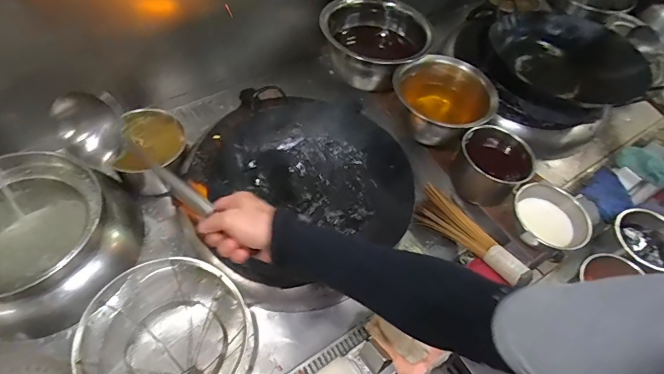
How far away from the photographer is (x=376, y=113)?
1.130 metres

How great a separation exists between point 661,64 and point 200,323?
4.906 ft

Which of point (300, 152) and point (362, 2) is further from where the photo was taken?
point (362, 2)

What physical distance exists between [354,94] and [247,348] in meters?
0.731

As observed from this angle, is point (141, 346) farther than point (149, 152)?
No

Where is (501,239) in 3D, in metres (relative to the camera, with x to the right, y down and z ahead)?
(0.396, 0.122, 0.914)

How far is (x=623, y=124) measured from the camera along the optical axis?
1.099 meters

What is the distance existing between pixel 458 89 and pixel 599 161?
1.532 feet

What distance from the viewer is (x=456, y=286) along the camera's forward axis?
17.68 inches

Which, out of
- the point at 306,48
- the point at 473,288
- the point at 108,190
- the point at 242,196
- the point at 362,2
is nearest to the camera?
the point at 473,288

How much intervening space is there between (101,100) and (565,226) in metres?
0.966

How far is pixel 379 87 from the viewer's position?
1108 mm

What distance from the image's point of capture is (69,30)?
75.2cm

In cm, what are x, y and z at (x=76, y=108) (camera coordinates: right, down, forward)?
(-43.4, -13.4, 66.5)

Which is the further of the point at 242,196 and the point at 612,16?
the point at 612,16

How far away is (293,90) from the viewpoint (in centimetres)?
124.4

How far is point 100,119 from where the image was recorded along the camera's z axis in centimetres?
69.0

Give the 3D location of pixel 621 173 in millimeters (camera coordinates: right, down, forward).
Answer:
(703, -33, 953)

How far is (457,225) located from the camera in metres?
0.882

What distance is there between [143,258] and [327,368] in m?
0.475

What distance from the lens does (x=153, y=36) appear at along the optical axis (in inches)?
43.76

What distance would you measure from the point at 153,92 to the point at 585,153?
1.245 metres

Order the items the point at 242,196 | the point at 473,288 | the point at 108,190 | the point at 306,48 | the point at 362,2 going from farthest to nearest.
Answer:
the point at 306,48
the point at 362,2
the point at 108,190
the point at 242,196
the point at 473,288
